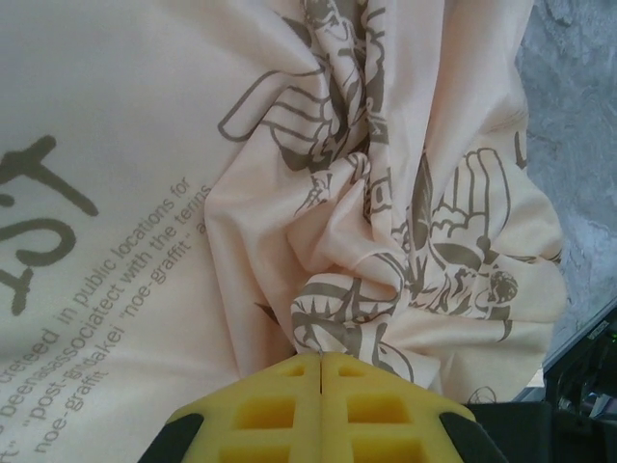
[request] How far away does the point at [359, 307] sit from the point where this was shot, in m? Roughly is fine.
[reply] 0.12m
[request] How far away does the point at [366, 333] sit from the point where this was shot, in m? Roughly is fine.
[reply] 0.11m
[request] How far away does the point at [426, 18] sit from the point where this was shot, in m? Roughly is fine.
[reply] 0.14m
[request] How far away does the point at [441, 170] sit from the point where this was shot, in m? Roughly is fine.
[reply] 0.14m
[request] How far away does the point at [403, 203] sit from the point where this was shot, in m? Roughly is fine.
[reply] 0.13m
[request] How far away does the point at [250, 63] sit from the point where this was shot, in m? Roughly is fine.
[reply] 0.12m
